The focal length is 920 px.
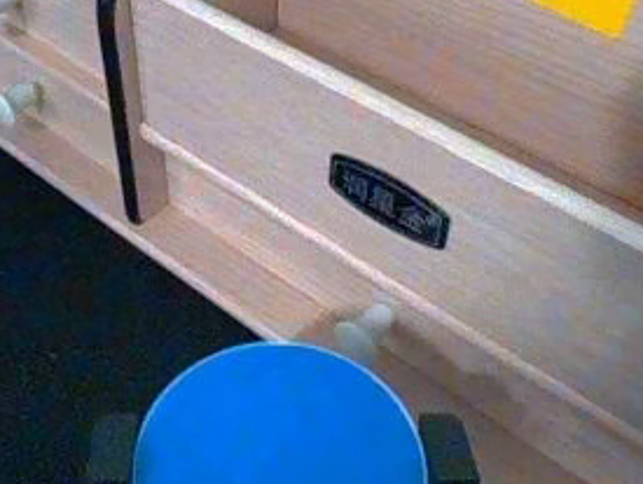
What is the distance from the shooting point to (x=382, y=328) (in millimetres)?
233

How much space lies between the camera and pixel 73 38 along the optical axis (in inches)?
9.81

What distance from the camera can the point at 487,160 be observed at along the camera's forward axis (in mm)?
176

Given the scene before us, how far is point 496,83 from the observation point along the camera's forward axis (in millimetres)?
236

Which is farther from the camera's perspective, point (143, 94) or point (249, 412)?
point (143, 94)

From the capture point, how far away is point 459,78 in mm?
242

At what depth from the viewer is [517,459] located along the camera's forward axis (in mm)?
227

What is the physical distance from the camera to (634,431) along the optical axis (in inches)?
7.60

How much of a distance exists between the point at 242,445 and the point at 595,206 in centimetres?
7.5

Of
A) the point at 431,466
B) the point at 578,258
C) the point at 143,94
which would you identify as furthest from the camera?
the point at 143,94

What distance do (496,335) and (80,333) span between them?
0.116m

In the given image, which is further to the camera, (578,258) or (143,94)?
(143,94)

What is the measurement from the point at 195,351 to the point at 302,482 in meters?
0.109

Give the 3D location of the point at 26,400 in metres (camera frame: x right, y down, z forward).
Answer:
(-0.077, 0.042, 0.240)

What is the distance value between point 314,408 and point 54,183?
160 mm

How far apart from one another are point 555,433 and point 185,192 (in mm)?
118

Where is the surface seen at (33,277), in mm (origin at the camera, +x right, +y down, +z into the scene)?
(-84, 10, 266)

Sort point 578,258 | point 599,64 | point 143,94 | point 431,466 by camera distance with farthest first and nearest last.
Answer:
point 143,94 > point 599,64 > point 578,258 > point 431,466

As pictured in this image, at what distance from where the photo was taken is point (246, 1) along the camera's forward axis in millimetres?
255

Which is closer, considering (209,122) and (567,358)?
(567,358)

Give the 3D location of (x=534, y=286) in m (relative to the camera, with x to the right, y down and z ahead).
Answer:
(0.041, 0.008, 0.186)

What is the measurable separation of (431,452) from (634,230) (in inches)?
2.09

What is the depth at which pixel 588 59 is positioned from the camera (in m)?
0.214
